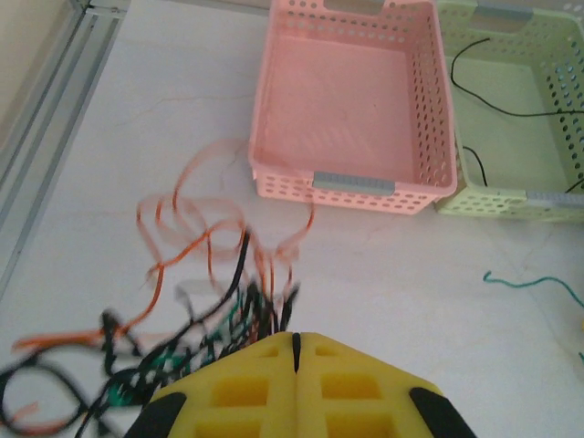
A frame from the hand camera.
Input: Out of pixel (18, 359) and pixel (476, 78), which one is the farther away?
Output: From the camera's viewpoint, the farther of pixel (18, 359) and pixel (476, 78) is pixel (476, 78).
Input: the depth at pixel (479, 329)?
Output: The z-distance from the camera to pixel (479, 329) is 385 millimeters.
Input: How far does pixel (539, 242) lie from the point of view of this shot?
Output: From the viewpoint of this photo, pixel (539, 242) is 435 millimeters away.
Input: How far into the scene is the pink basket at pixel (436, 128), counting from the camera?
Output: The photo places the pink basket at pixel (436, 128) at a depth of 409 millimeters.
Input: In this picture, how far from the camera is pixel (520, 33)?
Output: Pixel (520, 33) is at a depth of 502 millimeters.
Input: Distance from pixel (476, 78) to the pink basket at pixel (436, 128)?
Output: Taking depth into account, the pink basket at pixel (436, 128) and pixel (476, 78) are 189 millimeters apart.
Input: what is distance of pixel (440, 380) to the camera
Output: The range from the camera to pixel (440, 380) is 360 millimeters.
Input: Estimate the distance between the camera and pixel (370, 302).
Output: The distance from the camera to pixel (370, 302) is 384 millimeters.
